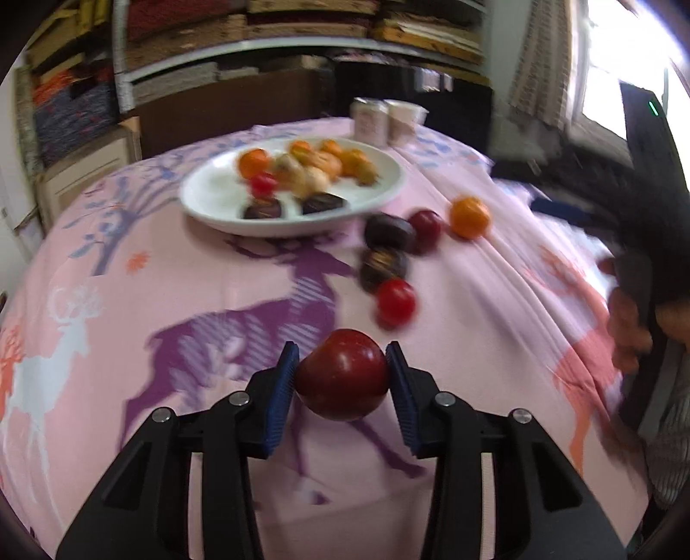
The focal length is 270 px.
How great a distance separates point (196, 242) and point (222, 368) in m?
0.14

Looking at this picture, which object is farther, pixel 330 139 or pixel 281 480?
pixel 330 139

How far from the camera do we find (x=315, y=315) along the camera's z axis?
178mm

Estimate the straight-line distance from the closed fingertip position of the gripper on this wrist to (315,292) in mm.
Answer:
70

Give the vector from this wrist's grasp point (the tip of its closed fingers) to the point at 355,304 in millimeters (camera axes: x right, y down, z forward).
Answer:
(11, -20, 55)

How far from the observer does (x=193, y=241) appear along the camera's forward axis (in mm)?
228

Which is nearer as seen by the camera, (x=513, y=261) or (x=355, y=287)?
(x=355, y=287)

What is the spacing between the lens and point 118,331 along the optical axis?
0.506 ft

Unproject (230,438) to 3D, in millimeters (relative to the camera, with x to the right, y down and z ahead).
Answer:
(-31, 43, 60)

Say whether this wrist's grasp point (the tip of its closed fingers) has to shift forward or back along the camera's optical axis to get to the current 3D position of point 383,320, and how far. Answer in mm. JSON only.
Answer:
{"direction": "forward", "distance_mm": 47}

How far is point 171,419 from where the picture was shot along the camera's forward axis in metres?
0.06

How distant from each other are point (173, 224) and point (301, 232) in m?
0.16

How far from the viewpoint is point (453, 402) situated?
74 millimetres

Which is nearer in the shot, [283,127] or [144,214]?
[144,214]

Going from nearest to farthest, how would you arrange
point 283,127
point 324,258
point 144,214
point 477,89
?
point 324,258 → point 144,214 → point 283,127 → point 477,89

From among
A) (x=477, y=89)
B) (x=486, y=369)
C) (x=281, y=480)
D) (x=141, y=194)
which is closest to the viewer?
(x=281, y=480)

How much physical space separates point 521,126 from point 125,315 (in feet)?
5.88

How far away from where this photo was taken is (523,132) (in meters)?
1.08

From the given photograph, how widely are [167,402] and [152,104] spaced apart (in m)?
1.22

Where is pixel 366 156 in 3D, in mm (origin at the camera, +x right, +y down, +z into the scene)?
(35, -176, 334)

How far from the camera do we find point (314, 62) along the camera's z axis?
0.91 meters

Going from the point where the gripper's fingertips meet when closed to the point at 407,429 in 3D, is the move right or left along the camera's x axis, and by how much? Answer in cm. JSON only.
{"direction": "right", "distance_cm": 2.2}

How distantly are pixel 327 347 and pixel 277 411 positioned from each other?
34 mm

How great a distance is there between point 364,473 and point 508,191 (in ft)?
1.32

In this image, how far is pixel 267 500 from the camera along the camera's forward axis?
0.10m

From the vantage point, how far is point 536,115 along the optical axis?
0.90 m

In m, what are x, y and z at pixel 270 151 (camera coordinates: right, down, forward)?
(-0.105, -0.198, 0.352)
